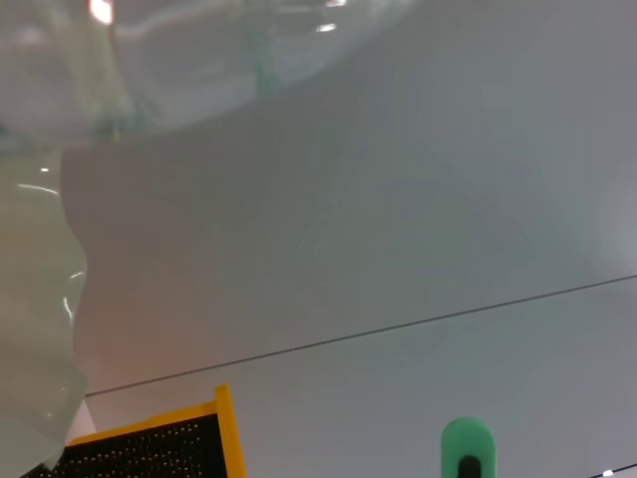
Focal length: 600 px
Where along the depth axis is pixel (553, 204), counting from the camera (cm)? About 56.6 centimetres.
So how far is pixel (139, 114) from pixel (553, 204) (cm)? Looks like 37.8 centimetres.
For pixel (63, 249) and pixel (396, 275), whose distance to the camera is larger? Pixel (396, 275).
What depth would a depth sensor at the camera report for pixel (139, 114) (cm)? Its depth is about 41.1 centimetres.
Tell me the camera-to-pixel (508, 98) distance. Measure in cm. It's 48.8 centimetres away.
